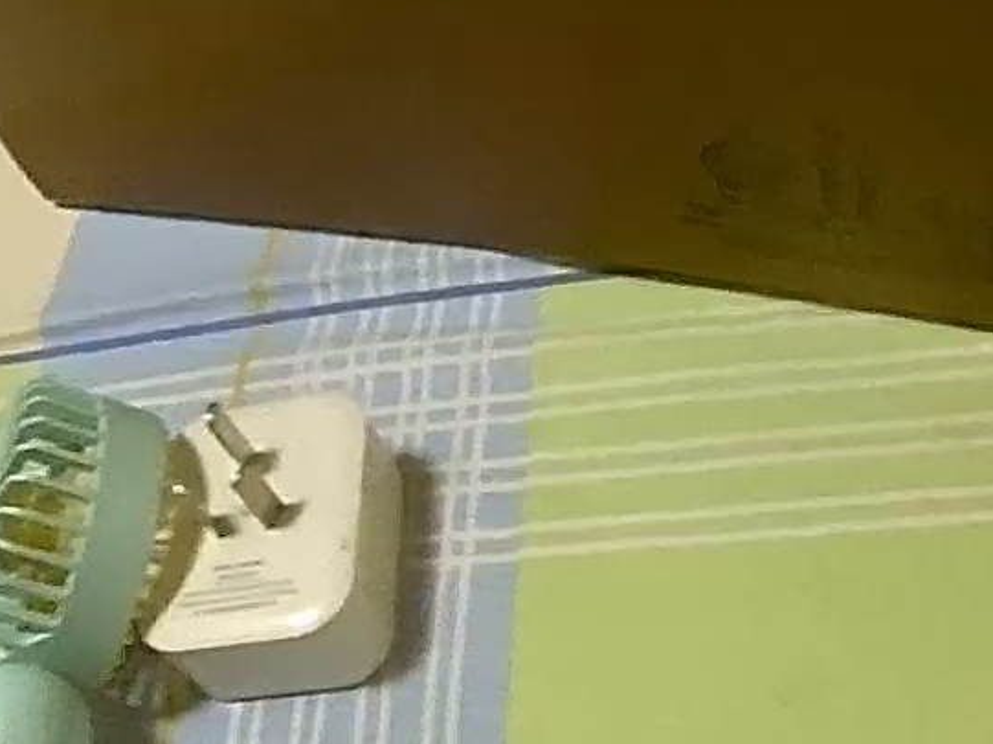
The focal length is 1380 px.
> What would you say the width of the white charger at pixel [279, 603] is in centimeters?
The span of the white charger at pixel [279, 603] from edge to edge is 4.2 cm.
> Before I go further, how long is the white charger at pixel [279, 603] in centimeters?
Measured end to end, the white charger at pixel [279, 603] is approximately 6.3 cm.
